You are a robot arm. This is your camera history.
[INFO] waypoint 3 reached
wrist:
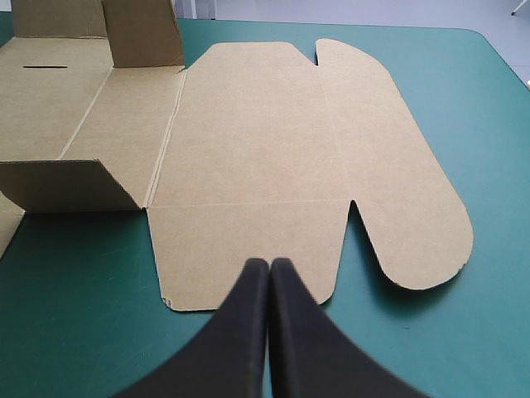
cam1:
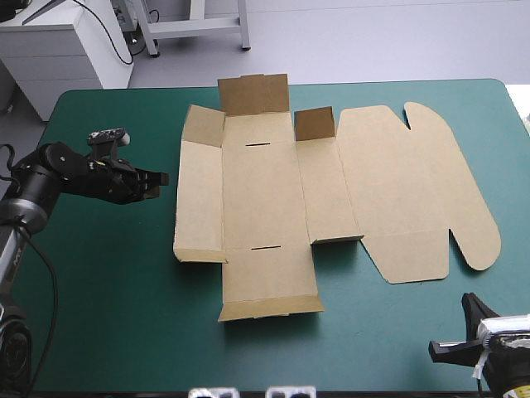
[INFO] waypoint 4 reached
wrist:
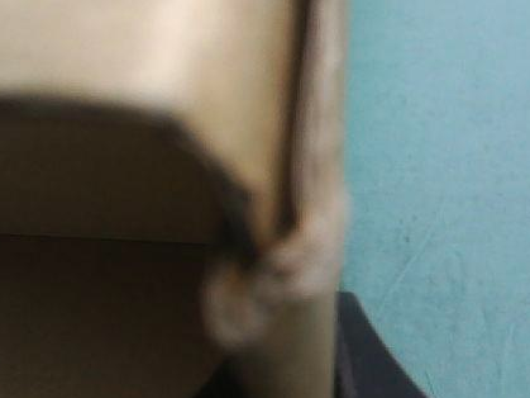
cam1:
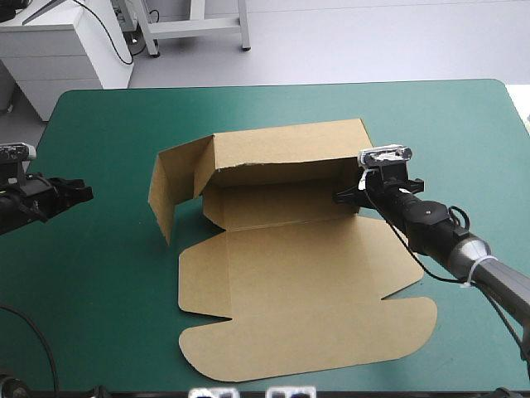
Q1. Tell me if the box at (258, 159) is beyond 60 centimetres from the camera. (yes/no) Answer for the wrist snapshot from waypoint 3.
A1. no

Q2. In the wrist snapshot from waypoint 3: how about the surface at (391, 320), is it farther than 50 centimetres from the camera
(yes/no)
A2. no

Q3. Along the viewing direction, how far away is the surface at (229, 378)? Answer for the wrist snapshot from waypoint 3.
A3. 6.4 centimetres

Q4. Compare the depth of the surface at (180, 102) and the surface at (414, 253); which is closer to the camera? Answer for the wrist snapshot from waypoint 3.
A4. the surface at (414, 253)

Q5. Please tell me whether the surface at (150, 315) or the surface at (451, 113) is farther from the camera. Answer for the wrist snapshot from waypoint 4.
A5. the surface at (451, 113)

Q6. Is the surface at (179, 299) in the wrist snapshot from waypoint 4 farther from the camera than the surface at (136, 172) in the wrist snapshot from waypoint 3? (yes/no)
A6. no

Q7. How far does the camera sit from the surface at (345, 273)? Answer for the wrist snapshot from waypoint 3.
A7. 31.7 centimetres

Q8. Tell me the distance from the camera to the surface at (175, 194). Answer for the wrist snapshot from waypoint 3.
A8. 37.7 centimetres

